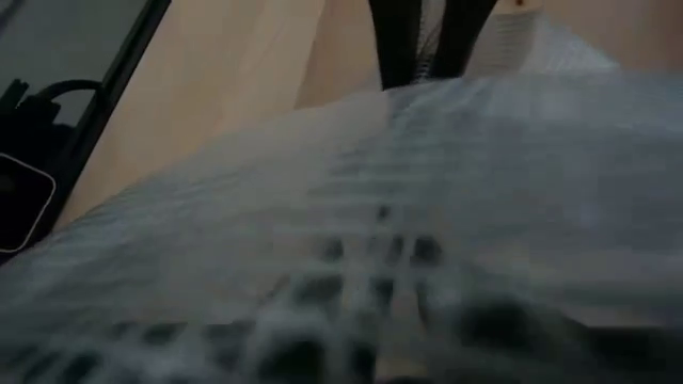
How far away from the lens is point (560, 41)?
0.652 feet

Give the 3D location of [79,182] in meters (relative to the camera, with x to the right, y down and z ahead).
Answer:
(-0.155, -0.006, 0.200)

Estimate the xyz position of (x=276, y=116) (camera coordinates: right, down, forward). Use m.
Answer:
(-0.040, -0.045, 0.203)

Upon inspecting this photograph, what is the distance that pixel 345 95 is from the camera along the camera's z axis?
203 mm

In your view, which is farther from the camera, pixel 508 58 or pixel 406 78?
pixel 508 58

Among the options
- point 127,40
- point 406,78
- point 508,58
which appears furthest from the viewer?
point 127,40

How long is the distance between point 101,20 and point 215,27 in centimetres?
9.4

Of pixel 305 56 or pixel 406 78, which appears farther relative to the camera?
pixel 305 56

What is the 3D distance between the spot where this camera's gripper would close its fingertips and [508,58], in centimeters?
15.5

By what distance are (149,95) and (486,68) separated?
208 mm

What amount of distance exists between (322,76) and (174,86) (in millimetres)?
97

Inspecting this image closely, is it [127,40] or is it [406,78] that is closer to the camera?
[406,78]

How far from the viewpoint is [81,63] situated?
24.1 centimetres

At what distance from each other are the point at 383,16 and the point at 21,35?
0.304 m

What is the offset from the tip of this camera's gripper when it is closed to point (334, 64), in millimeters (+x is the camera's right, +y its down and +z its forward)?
(-17, -98, 104)

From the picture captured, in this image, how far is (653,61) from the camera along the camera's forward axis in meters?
0.186

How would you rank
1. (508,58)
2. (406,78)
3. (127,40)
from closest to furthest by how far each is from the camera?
(406,78) → (508,58) → (127,40)

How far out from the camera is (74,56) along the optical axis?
0.245 meters

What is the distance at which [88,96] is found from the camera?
0.227 m

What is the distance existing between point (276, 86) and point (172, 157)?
0.074 metres

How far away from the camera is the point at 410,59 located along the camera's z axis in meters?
0.122

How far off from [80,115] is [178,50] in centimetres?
7.5

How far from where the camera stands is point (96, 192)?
19.6 centimetres

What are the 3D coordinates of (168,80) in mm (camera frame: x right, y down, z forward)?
(-116, -74, 225)

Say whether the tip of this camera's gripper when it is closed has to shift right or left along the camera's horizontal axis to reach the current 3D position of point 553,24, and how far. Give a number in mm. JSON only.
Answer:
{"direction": "right", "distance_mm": 114}

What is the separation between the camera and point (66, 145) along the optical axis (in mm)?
206
